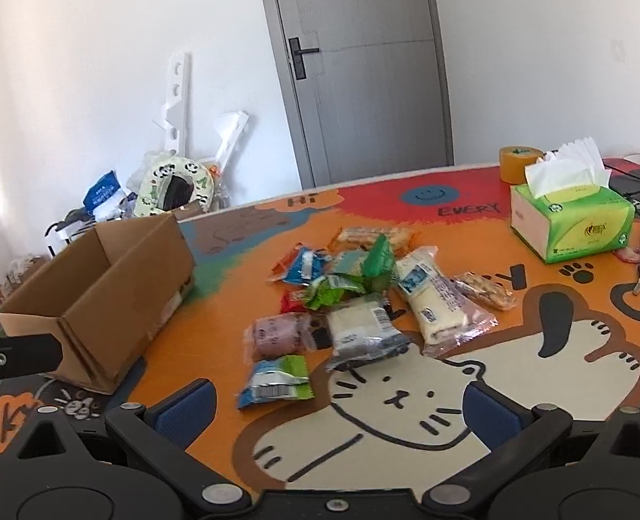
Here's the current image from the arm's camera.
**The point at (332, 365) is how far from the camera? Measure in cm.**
It's about 29 cm away.

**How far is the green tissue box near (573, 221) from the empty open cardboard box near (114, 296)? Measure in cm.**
Roughly 46 cm.

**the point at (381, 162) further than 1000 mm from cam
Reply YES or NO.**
YES

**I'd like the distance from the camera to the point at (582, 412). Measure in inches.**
I'd say 8 in.

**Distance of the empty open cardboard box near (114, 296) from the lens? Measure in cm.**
33 cm or so.

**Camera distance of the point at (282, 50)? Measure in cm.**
The depth is 175 cm.

